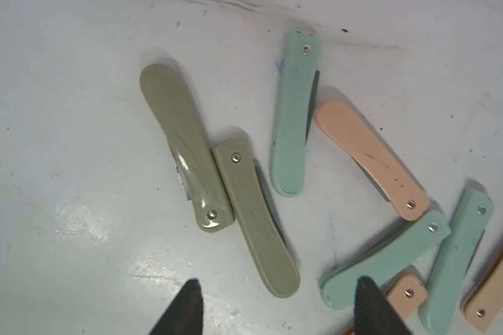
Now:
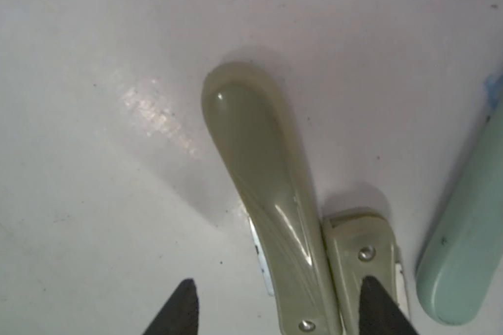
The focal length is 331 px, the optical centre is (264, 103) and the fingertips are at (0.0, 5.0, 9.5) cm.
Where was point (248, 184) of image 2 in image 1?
[167, 123]
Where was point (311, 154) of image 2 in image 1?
[201, 109]
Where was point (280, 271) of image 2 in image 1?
[190, 177]
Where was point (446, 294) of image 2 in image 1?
[282, 172]
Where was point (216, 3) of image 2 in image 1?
[144, 40]
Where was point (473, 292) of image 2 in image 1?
[296, 170]
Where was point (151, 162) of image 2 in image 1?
[113, 128]
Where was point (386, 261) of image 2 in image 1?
[248, 161]
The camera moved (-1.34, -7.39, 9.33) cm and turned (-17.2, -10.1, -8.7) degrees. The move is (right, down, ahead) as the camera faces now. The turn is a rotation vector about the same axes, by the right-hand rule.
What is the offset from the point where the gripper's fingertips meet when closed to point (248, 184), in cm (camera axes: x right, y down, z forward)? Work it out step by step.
Same point in image 1: (167, 123)
Lens distortion: small
Without the rotation = (167, 123) rotated by (17.2, 10.1, 8.7) degrees = (232, 13)
Disparity in y = 13 - 184 = -171 px
Pixels from centre = 13 - 103 = -90 px
Depth = (focal length · move down - pixels from centre · move ahead) / disparity = (331 · (-7.39) - (-90) · 9.33) / (-171) = (-2446.09 - (-839.7)) / (-171) = -1606.39 / (-171) = 9.4 cm
Right of the camera = (x - centre x) · depth / focal length = (248 - 264) · 9.4 / 331 = -0.5 cm
Down from the camera = (y - centre y) · depth / focal length = (184 - 103) · 9.4 / 331 = 2.3 cm
Offset = (right, down, depth) - fingertips = (-0.5, 2.3, 9.4) - (0.0, 5.0, 9.5) = (-0.5, -2.7, -0.1) cm
Is that point where the fingertips would close? no
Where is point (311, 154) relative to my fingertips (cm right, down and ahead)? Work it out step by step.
Same point in image 1: (201, 109)
Lens distortion: small
Without the rotation = (201, 109) rotated by (17.2, 10.1, 8.7) degrees = (266, 2)
Disparity in y = 2 - 154 = -152 px
Pixels from centre = 2 - 103 = -101 px
Depth = (focal length · move down - pixels from centre · move ahead) / disparity = (331 · (-7.39) - (-101) · 9.33) / (-152) = (-2446.09 - (-942.33)) / (-152) = -1503.76 / (-152) = 9.9 cm
Right of the camera = (x - centre x) · depth / focal length = (311 - 264) · 9.9 / 331 = 1.4 cm
Down from the camera = (y - centre y) · depth / focal length = (154 - 103) · 9.9 / 331 = 1.5 cm
Offset = (right, down, depth) - fingertips = (1.4, 1.5, 9.9) - (0.0, 5.0, 9.5) = (1.4, -3.5, 0.4) cm
Is that point where the fingertips would close? no
